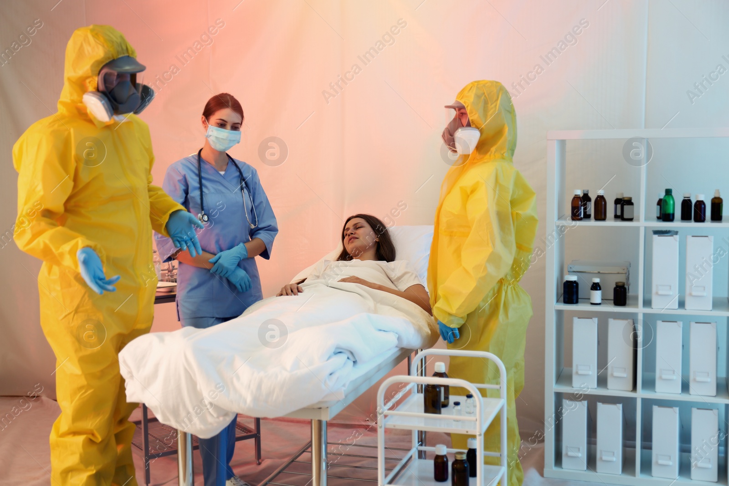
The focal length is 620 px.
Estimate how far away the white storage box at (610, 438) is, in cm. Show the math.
Edge pixels: (609, 403), (609, 473)
True size ~ 31.1 cm
Size in pixels = 473 - 403 = 70 px
Distance from the camera = focal length * true size / size in pixels = 620 * 31.1 / 70 = 275.5 cm
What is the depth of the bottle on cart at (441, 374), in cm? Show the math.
Edge pixels: (436, 362), (448, 405)
True size ~ 14.7 cm
Size in pixels = sqrt((448 - 436)**2 + (405 - 362)**2) = 45 px
Distance from the camera = focal length * true size / size in pixels = 620 * 14.7 / 45 = 202.5 cm
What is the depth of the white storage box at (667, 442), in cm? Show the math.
Edge pixels: (665, 406), (665, 478)
True size ~ 31.0 cm
Size in pixels = 478 - 406 = 72 px
Distance from the camera = focal length * true size / size in pixels = 620 * 31.0 / 72 = 266.9 cm
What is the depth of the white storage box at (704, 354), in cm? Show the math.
Edge pixels: (703, 322), (702, 395)
True size ~ 31.3 cm
Size in pixels = sqrt((703 - 702)**2 + (395 - 322)**2) = 73 px
Distance from the camera = focal length * true size / size in pixels = 620 * 31.3 / 73 = 265.8 cm
